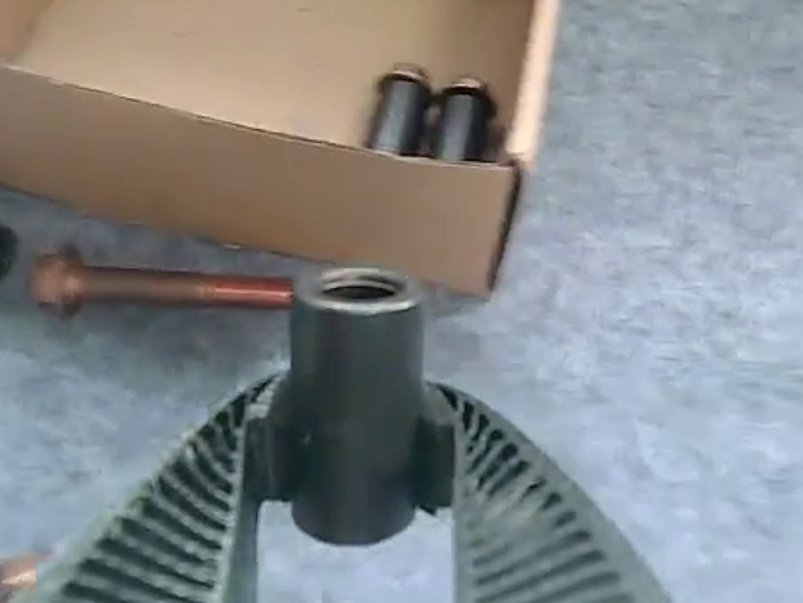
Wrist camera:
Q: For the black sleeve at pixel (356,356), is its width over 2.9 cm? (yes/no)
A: no
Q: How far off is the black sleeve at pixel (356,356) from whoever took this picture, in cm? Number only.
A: 10.7
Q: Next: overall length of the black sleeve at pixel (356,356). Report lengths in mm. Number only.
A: 39
